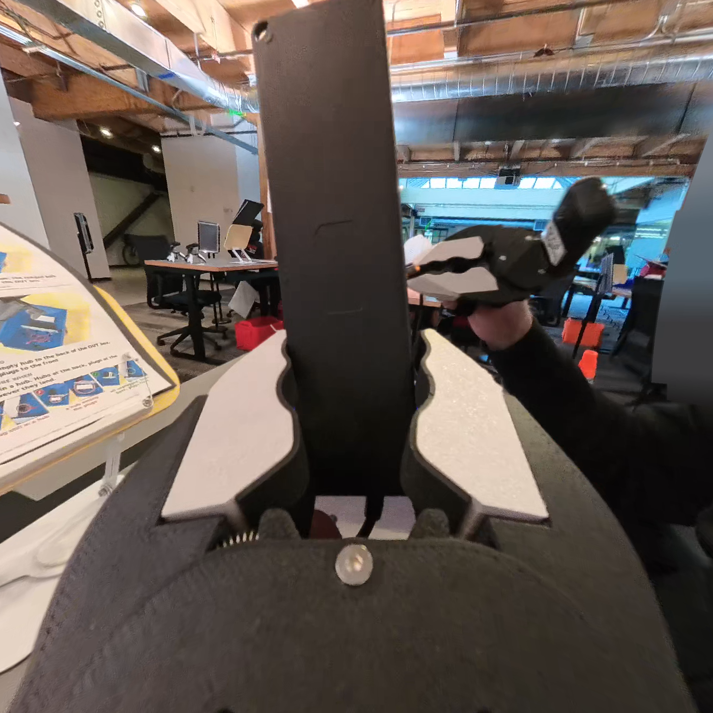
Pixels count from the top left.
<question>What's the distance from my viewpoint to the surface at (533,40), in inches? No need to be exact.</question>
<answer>122 in</answer>
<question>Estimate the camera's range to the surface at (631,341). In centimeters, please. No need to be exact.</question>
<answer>220 cm</answer>
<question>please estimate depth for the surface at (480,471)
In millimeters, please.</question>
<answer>68 mm</answer>
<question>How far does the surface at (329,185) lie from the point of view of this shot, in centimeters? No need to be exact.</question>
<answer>10 cm</answer>
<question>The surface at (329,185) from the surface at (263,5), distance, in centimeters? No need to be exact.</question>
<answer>491 cm</answer>
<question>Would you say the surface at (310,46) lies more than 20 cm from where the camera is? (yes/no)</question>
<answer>No</answer>
